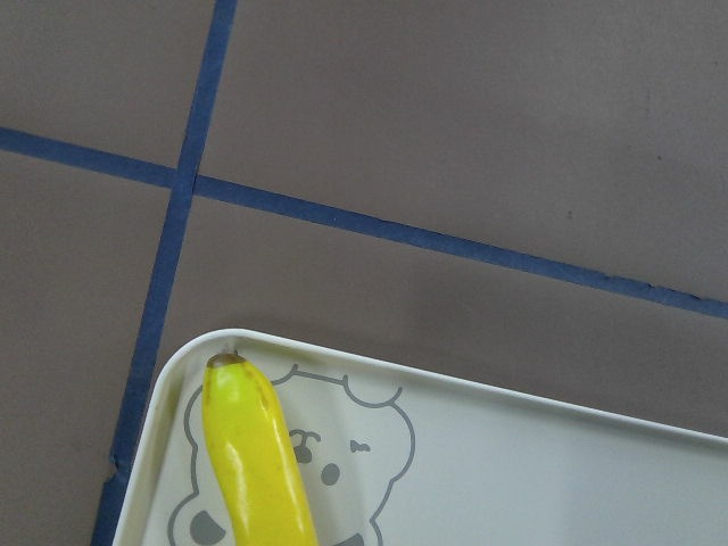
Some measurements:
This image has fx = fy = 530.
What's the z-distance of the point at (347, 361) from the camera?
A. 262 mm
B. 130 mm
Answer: A.
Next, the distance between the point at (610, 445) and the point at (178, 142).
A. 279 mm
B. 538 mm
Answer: A.
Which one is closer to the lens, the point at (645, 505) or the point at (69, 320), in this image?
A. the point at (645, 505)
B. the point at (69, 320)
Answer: B.
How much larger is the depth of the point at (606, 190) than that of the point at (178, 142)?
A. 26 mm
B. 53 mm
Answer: B.
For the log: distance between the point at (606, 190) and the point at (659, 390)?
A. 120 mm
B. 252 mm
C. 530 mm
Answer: A.
